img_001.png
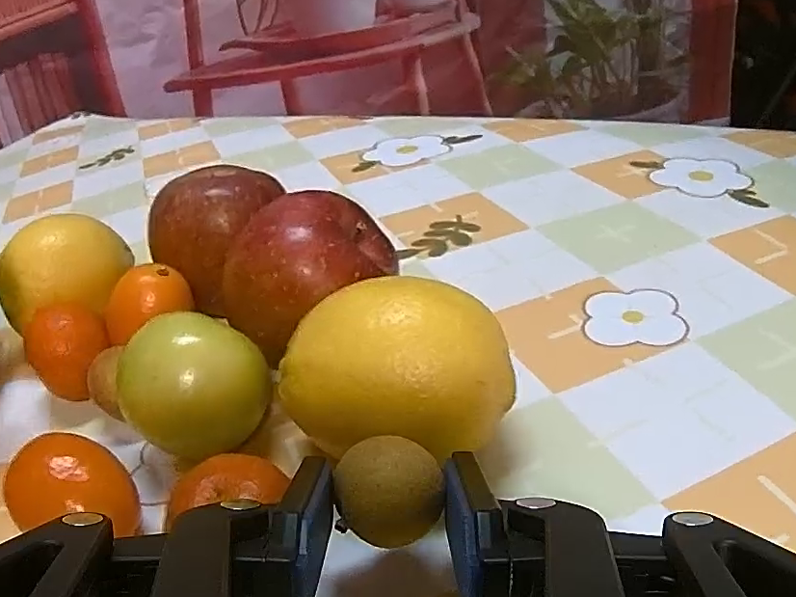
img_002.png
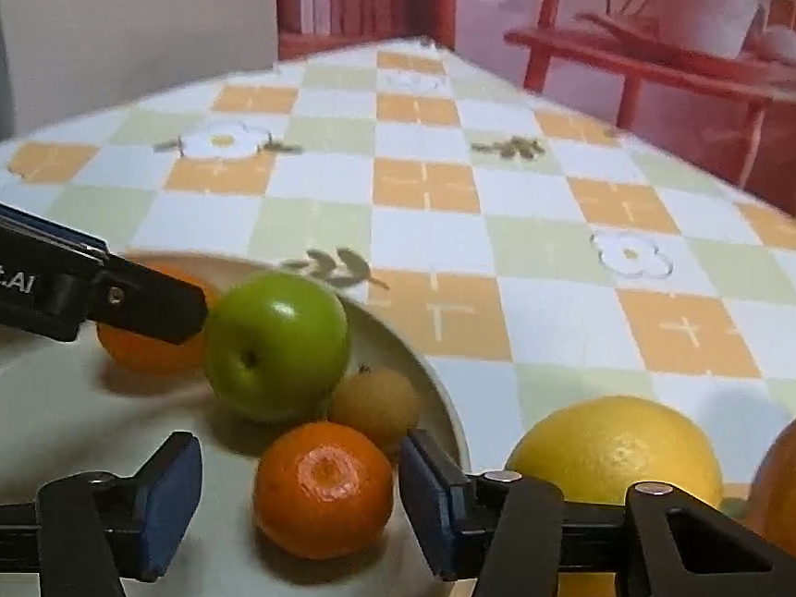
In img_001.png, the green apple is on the left.
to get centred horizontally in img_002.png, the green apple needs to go right.
